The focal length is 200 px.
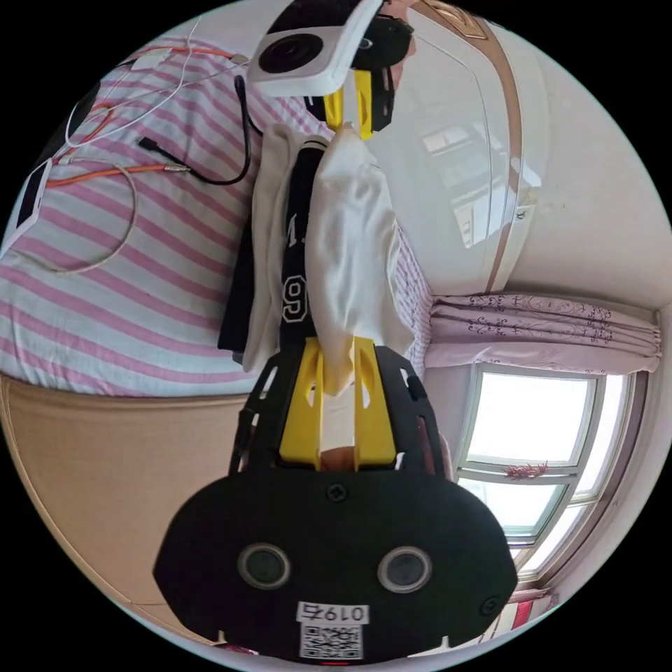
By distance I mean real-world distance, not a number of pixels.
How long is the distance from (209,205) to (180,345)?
21.6 cm

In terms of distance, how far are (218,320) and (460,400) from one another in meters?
1.97

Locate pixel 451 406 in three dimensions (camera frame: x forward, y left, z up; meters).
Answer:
(1.623, -1.089, -0.620)

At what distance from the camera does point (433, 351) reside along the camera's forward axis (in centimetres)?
159.6

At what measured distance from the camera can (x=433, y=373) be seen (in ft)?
5.66

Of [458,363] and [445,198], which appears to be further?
[458,363]

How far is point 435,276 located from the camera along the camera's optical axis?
3.973 feet

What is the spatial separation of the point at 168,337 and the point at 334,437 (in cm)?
50.4

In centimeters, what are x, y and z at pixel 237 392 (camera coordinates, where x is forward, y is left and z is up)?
(31.7, 17.9, -9.1)

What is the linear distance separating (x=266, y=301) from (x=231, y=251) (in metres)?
0.12

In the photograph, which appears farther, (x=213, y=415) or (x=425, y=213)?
(x=425, y=213)

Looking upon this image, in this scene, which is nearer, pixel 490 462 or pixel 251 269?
pixel 251 269

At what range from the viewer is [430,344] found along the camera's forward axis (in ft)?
5.50

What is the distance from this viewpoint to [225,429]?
285mm

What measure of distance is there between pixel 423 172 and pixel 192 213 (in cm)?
61.0

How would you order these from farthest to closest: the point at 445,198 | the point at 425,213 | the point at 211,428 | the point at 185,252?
the point at 425,213 → the point at 445,198 → the point at 211,428 → the point at 185,252

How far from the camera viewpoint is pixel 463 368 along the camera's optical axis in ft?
5.21

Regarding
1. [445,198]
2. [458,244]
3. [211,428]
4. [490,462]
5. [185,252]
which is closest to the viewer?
[185,252]

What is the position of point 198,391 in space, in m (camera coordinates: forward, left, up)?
(0.256, 0.219, -0.079)

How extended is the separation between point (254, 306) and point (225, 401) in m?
0.17

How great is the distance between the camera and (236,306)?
10.29 inches

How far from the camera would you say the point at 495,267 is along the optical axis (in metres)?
0.95

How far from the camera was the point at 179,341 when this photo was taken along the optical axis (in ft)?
0.74
